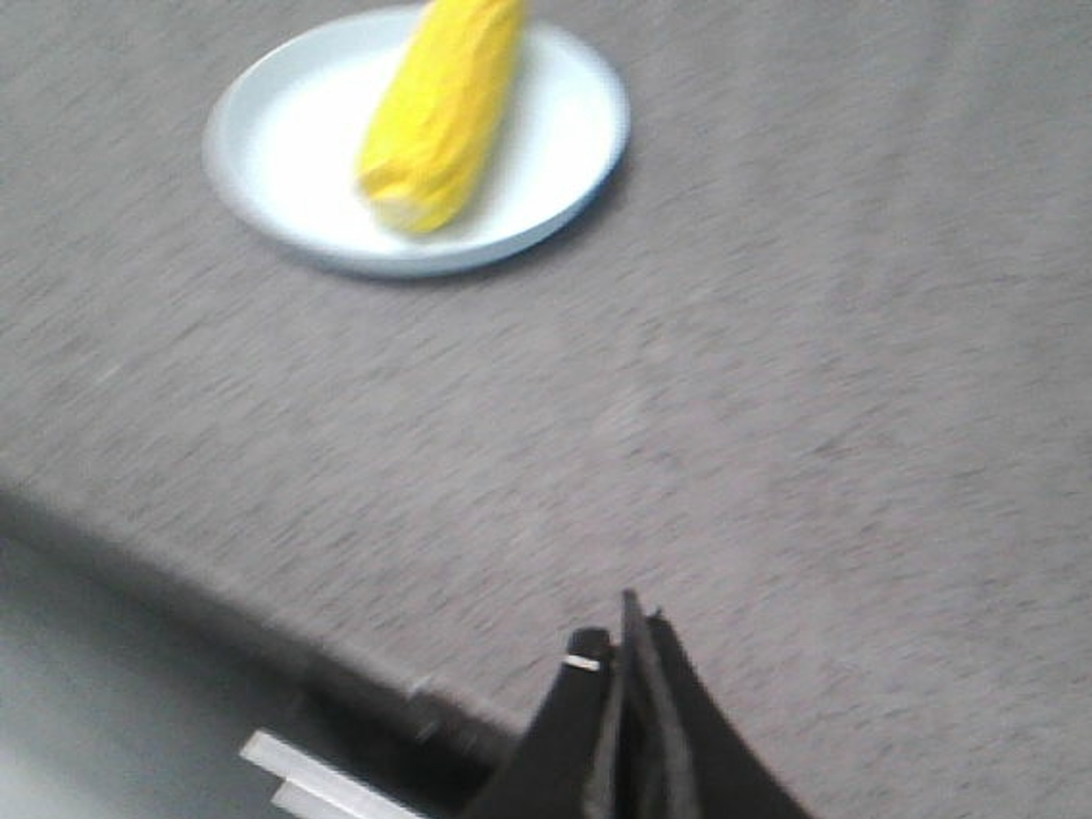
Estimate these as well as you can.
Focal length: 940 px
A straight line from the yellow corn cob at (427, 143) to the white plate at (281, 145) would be 9.8 cm long.
